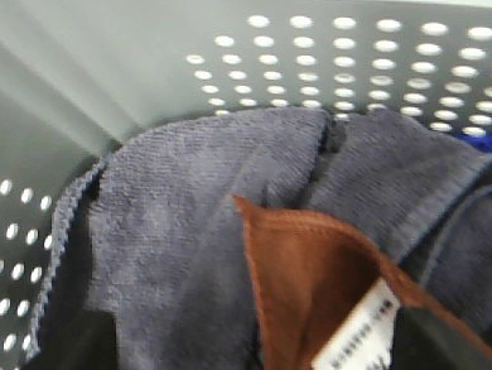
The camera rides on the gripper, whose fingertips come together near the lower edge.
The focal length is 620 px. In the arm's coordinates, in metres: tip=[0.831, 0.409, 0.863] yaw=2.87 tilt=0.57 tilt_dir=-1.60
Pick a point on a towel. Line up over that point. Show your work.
Towel: at (292, 296)
Spot straight below the gripper: (264, 347)
Gap right in the picture ≈ 0.006 m
Gap up in the picture ≈ 0.012 m
Picture right, in the arm's axes = (cos(yaw), sin(yaw)) = (cos(2.87), sin(2.87)) = (-0.963, 0.268)
Picture up, in the arm's axes = (-sin(yaw), cos(yaw)) = (-0.268, -0.963)
Move = gap right · picture right + gap up · picture up = 0.006 · (-0.963, 0.268) + 0.012 · (-0.268, -0.963) = (-0.009, -0.010) m
New position = tip + move = (0.831, 0.409) + (-0.009, -0.010) = (0.822, 0.399) m
Length of the move = √((-0.009)² + (-0.010)²) = 0.013 m
Lined up before the move (within 0.02 m)? 0.013 < 0.02, so yes
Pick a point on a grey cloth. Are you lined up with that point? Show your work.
Grey cloth: at (179, 232)
Spot straight below the gripper: (264, 347)
Gap right in the picture ≈ -0.029 m
Gap up in the picture ≈ 0.030 m
Picture right, in the arm's axes = (cos(yaw), sin(yaw)) = (cos(2.87), sin(2.87)) = (-0.963, 0.268)
Picture up, in the arm's axes = (-sin(yaw), cos(yaw)) = (-0.268, -0.963)
Move = gap right · picture right + gap up · picture up = -0.029 · (-0.963, 0.268) + 0.030 · (-0.268, -0.963) = (0.020, -0.037) m
New position = tip + move = (0.831, 0.409) + (0.020, -0.037) = (0.851, 0.372) m
Length of the move = √(0.020² + (-0.037)²) = 0.042 m
Lined up (within 0.02 m)? 0.042 ≥ 0.02, so no
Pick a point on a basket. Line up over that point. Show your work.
Basket: at (41, 42)
Spot straight below the gripper: (264, 347)
Gap right in the picture ≈ -0.050 m
Gap up in the picture ≈ 0.069 m
Picture right, in the arm's axes = (cos(yaw), sin(yaw)) = (cos(2.87), sin(2.87)) = (-0.963, 0.268)
Picture up, in the arm's axes = (-sin(yaw), cos(yaw)) = (-0.268, -0.963)
Move = gap right · picture right + gap up · picture up = -0.050 · (-0.963, 0.268) + 0.069 · (-0.268, -0.963) = (0.030, -0.080) m
New position = tip + move = (0.831, 0.409) + (0.030, -0.080) = (0.861, 0.329) m
Length of the move = √(0.030² + (-0.080)²) = 0.085 m
Lined up before the move (within 0.02 m)? 0.085 ≥ 0.02, so no
